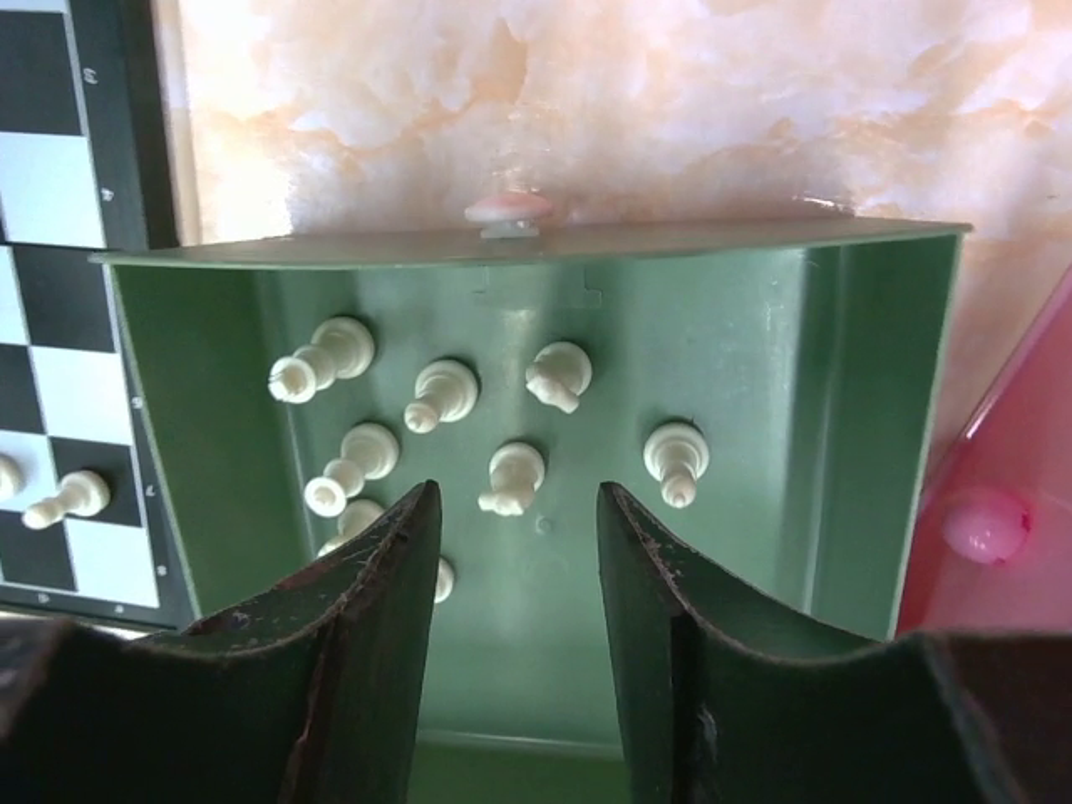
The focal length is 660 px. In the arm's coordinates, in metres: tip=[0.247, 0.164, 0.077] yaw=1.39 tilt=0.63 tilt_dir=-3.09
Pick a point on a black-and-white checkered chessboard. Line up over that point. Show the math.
Black-and-white checkered chessboard: pixel (72, 200)
Going straight down, the gripper lands at: (554, 419)
Error right in the picture ≈ -0.145 m
Error up in the picture ≈ 0.065 m
Picture right, in the arm's axes = (cos(yaw), sin(yaw)) = (cos(1.39), sin(1.39)) = (0.180, 0.984)
Picture up, in the arm's axes = (-sin(yaw), cos(yaw)) = (-0.984, 0.180)
Move = error right × picture right + error up × picture up = -0.145 × (0.180, 0.984) + 0.065 × (-0.984, 0.180) = (-0.090, -0.131) m
New position = tip + move = (0.247, 0.164) + (-0.090, -0.131) = (0.157, 0.033) m
Distance to move = √((-0.090)² + (-0.131)²) = 0.159 m
Already lined up (within 0.02 m)? 0.159 ≥ 0.02, so no
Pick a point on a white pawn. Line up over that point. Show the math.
White pawn: pixel (340, 352)
Going straight down, the gripper lands at: (554, 419)
Error right in the picture ≈ -0.063 m
Error up in the picture ≈ 0.022 m
Picture right, in the arm's axes = (cos(yaw), sin(yaw)) = (cos(1.39), sin(1.39)) = (0.180, 0.984)
Picture up, in the arm's axes = (-sin(yaw), cos(yaw)) = (-0.984, 0.180)
Move = error right × picture right + error up × picture up = -0.063 × (0.180, 0.984) + 0.022 × (-0.984, 0.180) = (-0.033, -0.058) m
New position = tip + move = (0.247, 0.164) + (-0.033, -0.058) = (0.214, 0.106) m
Distance to move = √((-0.033)² + (-0.058)²) = 0.067 m
Already lined up (within 0.02 m)? 0.067 ≥ 0.02, so no
